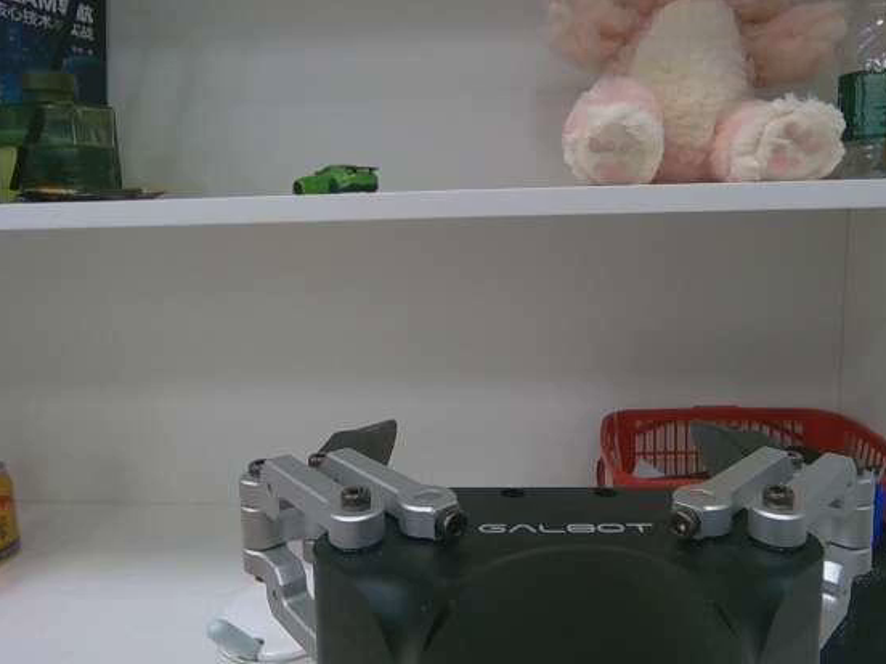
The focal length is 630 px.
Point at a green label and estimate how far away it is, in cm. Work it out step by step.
Location: (865, 93)
Opposite edges: (865, 72), (865, 140)
Span in the image = 140 - 72 = 68 px
Actual span ≈ 5.2 cm
Distance from the camera = focal length × actual span / span in the image = 630 × 5.2 / 68 = 48.2 cm
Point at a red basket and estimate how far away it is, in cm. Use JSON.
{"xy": [650, 435], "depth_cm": 66.5}
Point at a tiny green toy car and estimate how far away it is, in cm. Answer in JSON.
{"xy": [337, 178], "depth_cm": 48.7}
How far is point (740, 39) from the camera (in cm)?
51.2
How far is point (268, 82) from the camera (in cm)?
65.2
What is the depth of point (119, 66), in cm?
66.0
